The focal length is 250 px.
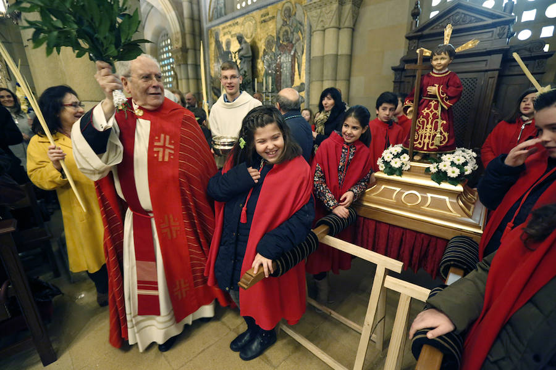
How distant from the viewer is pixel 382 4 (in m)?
5.04

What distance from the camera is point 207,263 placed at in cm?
187

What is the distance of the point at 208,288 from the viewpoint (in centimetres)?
210

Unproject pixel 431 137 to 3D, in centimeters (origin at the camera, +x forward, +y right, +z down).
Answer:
(269, 163, -50)

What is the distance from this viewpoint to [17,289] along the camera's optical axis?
169 centimetres

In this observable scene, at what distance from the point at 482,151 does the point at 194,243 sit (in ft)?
12.3

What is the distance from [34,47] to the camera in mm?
1076

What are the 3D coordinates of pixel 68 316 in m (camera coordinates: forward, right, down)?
(2.36, -1.95, 1.23)

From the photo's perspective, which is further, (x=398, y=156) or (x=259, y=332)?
(x=398, y=156)

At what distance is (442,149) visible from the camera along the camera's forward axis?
2.73 m

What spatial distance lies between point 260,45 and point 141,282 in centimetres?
834

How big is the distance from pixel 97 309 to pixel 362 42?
6.37m

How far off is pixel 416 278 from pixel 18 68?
3.84 m

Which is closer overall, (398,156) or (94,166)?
(94,166)

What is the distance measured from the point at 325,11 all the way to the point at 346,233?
5.37 meters

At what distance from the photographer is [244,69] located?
8727 mm

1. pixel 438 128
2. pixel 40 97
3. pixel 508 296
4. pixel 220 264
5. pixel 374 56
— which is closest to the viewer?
pixel 508 296

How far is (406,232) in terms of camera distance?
209 centimetres

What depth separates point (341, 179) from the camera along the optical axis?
86.3 inches

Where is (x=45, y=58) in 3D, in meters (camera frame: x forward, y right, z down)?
(2.90, -2.67, -1.46)

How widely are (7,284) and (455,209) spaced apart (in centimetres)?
322

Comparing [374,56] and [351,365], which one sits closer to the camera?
[351,365]

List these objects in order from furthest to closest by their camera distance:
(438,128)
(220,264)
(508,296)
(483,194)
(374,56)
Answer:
(374,56)
(438,128)
(220,264)
(483,194)
(508,296)
